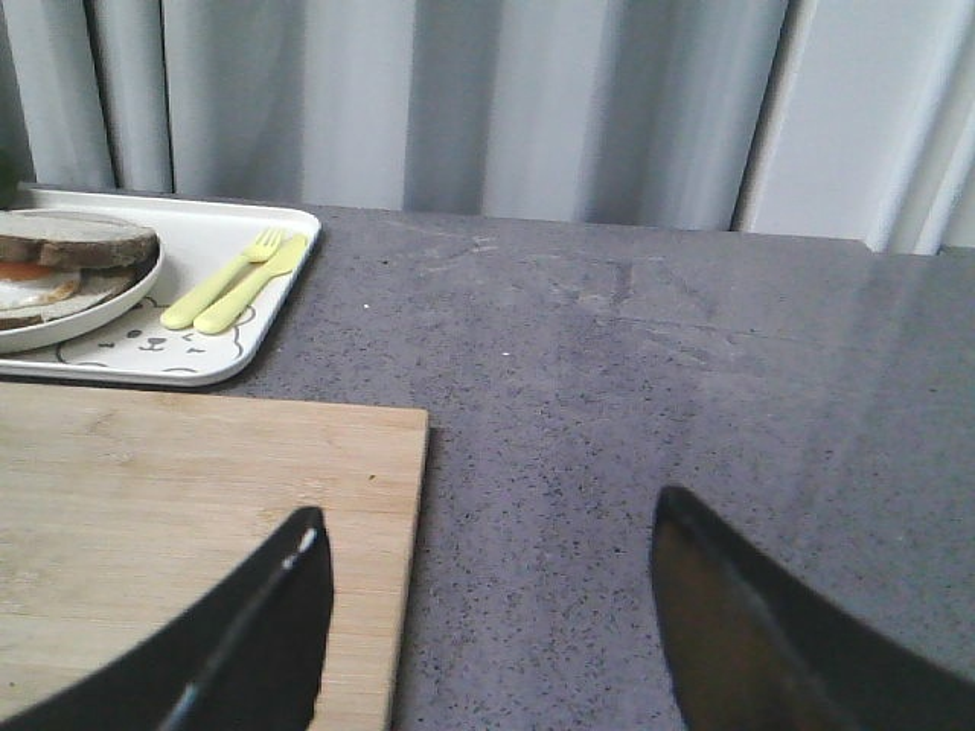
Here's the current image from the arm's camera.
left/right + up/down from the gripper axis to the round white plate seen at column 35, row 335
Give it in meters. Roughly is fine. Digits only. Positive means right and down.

(-0.28, 0.09)

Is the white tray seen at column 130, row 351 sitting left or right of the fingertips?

left

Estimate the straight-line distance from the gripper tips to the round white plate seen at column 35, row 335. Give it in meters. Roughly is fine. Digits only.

0.45

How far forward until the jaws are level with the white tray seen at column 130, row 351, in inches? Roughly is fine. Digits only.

14

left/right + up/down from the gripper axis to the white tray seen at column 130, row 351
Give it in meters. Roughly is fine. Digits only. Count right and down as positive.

(-0.23, 0.10)

